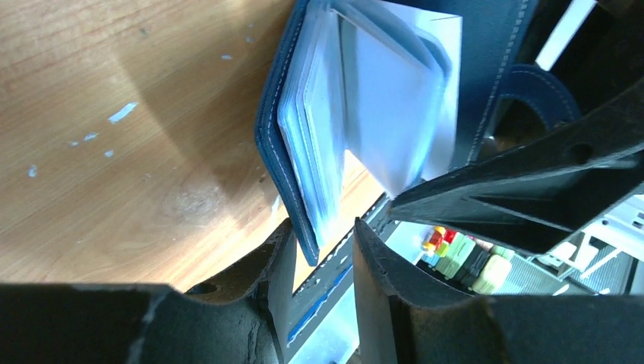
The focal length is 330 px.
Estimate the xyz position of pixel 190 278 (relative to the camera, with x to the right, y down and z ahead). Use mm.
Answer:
(-66, 45, 157)

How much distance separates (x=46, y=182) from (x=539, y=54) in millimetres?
205

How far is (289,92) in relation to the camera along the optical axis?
0.111 metres

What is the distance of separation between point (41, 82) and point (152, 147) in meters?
0.034

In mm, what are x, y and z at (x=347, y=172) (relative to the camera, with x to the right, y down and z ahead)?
(14, -9, 240)

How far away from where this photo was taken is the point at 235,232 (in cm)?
16.7

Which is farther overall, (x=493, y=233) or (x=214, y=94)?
(x=493, y=233)

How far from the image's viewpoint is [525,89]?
5.87 inches

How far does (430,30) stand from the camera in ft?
0.372

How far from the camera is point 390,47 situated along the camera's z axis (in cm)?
11.5

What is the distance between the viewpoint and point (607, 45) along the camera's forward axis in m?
0.131

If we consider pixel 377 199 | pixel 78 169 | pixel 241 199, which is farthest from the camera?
pixel 377 199

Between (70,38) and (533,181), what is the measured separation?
0.164 metres

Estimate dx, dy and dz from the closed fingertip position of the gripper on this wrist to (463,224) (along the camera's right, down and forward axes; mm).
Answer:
(69, 2, 14)

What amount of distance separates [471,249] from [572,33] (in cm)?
417.9

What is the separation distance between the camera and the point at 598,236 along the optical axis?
35.6 centimetres

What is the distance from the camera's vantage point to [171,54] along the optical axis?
97 millimetres

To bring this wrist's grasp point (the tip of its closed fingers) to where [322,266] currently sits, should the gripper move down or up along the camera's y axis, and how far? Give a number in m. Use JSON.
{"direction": "down", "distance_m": 0.057}

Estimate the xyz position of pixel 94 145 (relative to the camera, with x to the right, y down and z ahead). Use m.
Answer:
(-0.066, -0.011, 0.092)

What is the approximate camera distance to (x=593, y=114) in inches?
4.55

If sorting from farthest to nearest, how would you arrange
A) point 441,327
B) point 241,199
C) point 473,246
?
1. point 473,246
2. point 241,199
3. point 441,327

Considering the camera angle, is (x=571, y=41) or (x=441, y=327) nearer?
(x=441, y=327)

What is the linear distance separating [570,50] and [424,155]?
90 mm

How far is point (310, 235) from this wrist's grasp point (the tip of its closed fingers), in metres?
0.009

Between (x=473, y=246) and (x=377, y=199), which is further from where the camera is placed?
(x=473, y=246)

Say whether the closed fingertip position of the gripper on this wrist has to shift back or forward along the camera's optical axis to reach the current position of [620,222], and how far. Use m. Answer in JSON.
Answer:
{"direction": "forward", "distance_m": 0.186}
